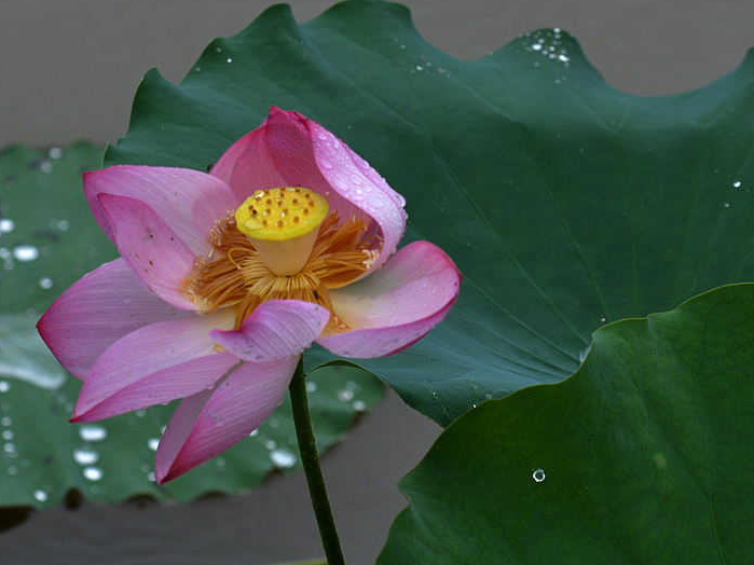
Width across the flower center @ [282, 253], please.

The flower center @ [282, 253] measures 6.8cm across.

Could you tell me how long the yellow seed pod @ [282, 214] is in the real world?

At full length, the yellow seed pod @ [282, 214] measures close to 3.1cm.

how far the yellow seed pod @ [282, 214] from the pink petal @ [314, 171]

The vector from the yellow seed pod @ [282, 214] to the pink petal @ [314, 171] has a length of 4.1cm.

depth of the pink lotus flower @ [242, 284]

In camera coordinates, the pink lotus flower @ [242, 284] has a depth of 60.1cm.

